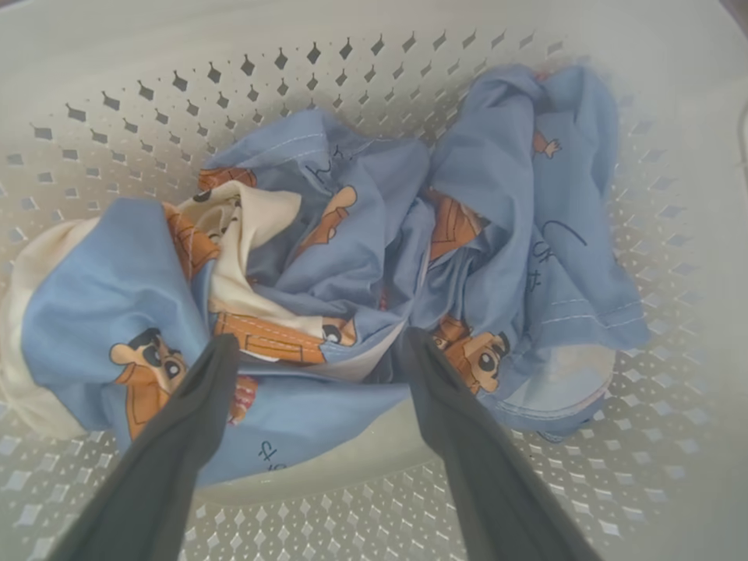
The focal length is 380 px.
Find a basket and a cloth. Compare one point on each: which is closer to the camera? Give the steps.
Basket: at (64, 107), depth ≈ 12.7 cm
Cloth: at (531, 298), depth ≈ 16.2 cm
Comparison: 12.7 < 16.2
Closer to the camera: basket
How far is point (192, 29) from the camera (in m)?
0.121
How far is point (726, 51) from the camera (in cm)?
11.8
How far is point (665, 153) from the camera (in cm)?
14.6
